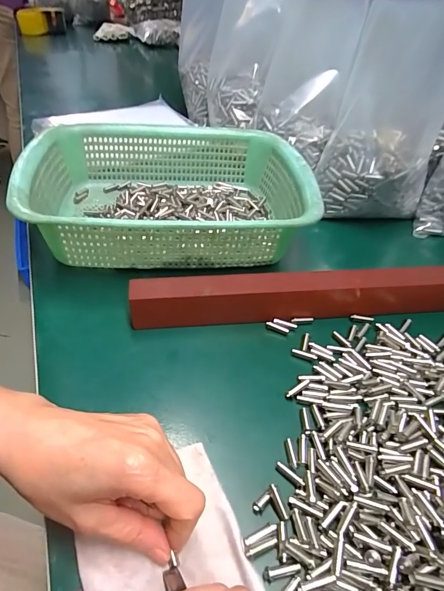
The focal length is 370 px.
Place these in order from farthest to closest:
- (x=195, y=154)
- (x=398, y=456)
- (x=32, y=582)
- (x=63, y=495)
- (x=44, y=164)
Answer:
(x=195, y=154) → (x=44, y=164) → (x=32, y=582) → (x=398, y=456) → (x=63, y=495)

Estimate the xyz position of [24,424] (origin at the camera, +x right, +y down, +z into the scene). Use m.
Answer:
(-0.105, 0.070, 0.186)

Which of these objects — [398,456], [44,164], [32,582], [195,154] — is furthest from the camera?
[195,154]

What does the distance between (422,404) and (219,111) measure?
0.525 m

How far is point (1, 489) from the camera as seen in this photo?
401mm

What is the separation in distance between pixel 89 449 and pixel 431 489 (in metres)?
0.211

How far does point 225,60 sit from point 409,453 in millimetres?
655

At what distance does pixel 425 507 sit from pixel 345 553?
0.195 ft

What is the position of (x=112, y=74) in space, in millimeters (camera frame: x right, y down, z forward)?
(-370, -726, 1276)

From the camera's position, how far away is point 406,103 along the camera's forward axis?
50.2 centimetres

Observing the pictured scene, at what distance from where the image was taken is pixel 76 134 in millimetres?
452

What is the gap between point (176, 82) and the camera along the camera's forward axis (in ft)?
4.238

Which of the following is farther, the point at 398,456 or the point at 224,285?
the point at 224,285

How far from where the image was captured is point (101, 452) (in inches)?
6.93

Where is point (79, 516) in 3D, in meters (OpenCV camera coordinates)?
(-0.073, 0.113, 0.175)

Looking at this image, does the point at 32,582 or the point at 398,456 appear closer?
the point at 398,456

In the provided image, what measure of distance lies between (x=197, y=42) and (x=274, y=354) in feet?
2.321

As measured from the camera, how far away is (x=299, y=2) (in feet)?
1.618

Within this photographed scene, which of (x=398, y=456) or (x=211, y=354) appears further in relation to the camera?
(x=211, y=354)

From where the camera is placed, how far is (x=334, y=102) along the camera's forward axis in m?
0.514

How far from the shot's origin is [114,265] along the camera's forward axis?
367 millimetres

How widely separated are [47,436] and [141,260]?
21.4 centimetres

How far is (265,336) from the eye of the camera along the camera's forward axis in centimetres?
33.7
